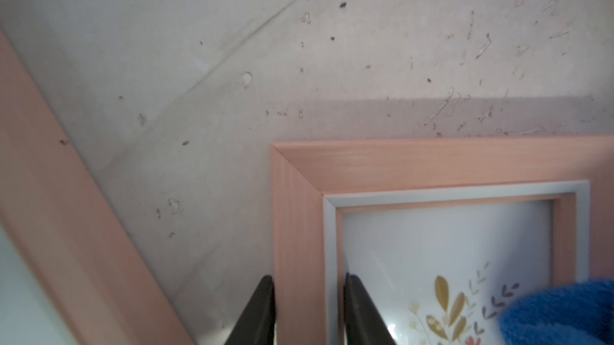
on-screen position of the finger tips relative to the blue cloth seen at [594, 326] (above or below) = above
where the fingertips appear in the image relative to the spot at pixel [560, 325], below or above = above
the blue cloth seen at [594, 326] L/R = right
